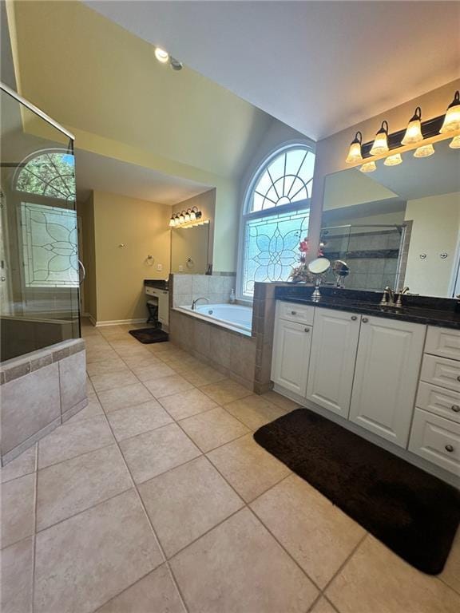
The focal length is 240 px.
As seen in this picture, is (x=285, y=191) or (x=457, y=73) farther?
(x=285, y=191)

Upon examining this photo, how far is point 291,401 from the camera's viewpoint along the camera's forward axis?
83.3 inches

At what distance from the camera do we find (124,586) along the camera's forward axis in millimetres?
826

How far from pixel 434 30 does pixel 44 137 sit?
11.2ft

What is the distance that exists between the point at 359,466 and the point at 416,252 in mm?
1570

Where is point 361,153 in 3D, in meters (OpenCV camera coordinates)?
(1.14, -1.33, 2.08)

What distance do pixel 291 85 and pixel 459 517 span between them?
284 cm

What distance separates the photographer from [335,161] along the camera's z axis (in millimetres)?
2344

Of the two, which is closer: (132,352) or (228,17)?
(228,17)

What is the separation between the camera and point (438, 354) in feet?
4.18

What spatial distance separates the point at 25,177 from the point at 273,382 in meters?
3.60

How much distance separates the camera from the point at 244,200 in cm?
387

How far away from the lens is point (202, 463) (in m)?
1.38

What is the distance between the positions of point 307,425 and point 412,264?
1.47 meters

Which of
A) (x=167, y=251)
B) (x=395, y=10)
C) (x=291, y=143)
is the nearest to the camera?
(x=395, y=10)

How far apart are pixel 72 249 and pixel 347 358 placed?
102 inches

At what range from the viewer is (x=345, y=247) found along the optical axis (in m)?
2.28

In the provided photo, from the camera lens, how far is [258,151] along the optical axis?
11.7 ft

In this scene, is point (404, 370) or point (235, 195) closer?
point (404, 370)

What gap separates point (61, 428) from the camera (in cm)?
162

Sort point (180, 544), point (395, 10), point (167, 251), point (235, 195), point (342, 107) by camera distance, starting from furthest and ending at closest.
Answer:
point (167, 251) > point (235, 195) > point (342, 107) > point (395, 10) > point (180, 544)

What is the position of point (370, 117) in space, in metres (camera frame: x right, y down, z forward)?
(1.21, -1.62, 2.05)

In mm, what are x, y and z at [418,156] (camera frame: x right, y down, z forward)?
(1433, -1147, 1822)
